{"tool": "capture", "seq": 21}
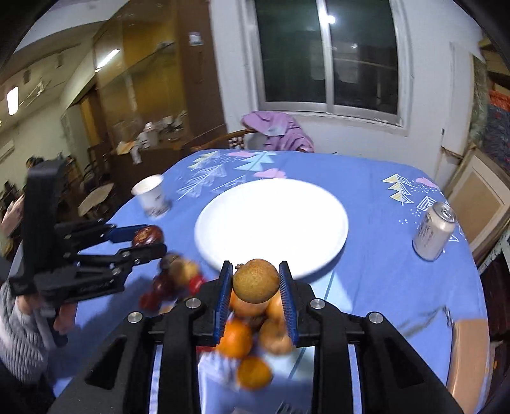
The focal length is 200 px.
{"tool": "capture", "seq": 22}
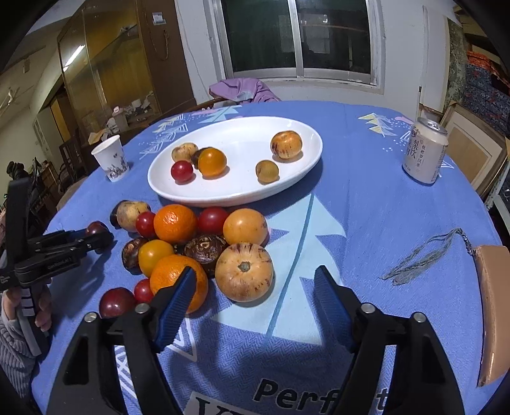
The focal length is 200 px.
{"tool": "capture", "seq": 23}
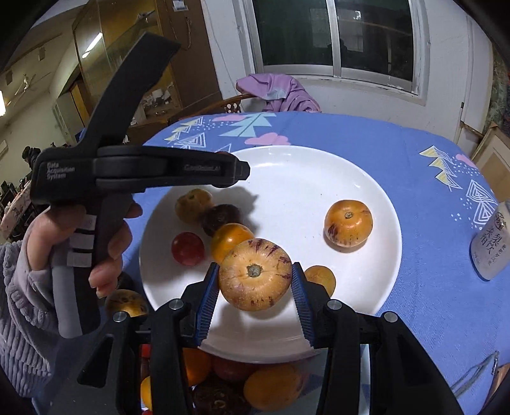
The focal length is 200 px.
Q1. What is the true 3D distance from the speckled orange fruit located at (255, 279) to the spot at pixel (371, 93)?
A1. ~126.2 centimeters

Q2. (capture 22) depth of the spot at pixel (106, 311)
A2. ~11.4 centimeters

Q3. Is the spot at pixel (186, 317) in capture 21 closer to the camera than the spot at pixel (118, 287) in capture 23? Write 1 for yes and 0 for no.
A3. 1

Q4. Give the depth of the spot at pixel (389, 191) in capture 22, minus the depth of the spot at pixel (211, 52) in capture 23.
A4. -75.1 centimeters

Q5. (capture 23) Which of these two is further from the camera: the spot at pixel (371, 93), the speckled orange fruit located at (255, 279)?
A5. the spot at pixel (371, 93)

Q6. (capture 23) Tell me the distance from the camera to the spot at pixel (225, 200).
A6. ~24.2 centimeters

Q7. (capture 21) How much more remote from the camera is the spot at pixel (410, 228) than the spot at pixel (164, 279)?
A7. ~5.7 centimeters

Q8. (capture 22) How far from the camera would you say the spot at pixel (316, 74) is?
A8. ~106.2 centimeters

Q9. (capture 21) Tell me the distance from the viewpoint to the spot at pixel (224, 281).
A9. ~10.1 centimeters

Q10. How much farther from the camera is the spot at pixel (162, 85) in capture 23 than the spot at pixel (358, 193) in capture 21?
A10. 74.3 centimeters

